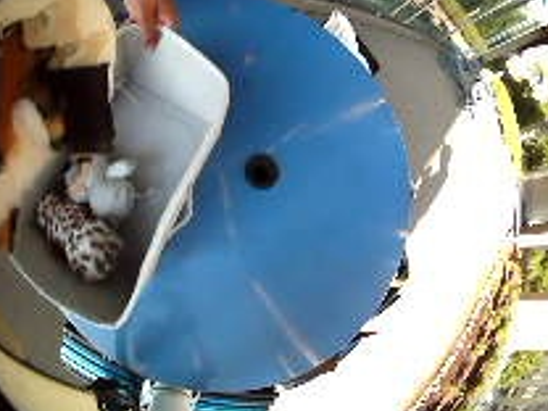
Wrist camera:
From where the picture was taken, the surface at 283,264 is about four hundred thirty millimetres away.
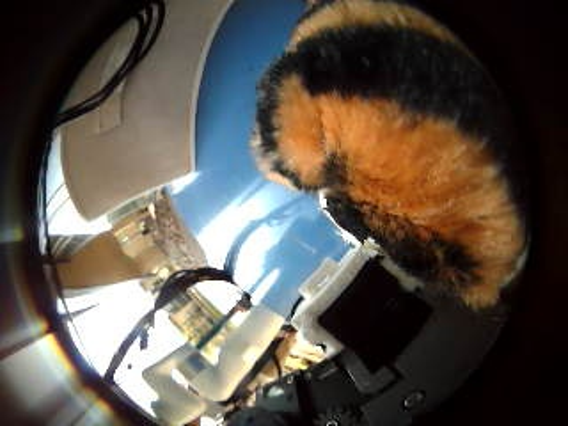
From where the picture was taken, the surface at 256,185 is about one hundred twelve millimetres away.
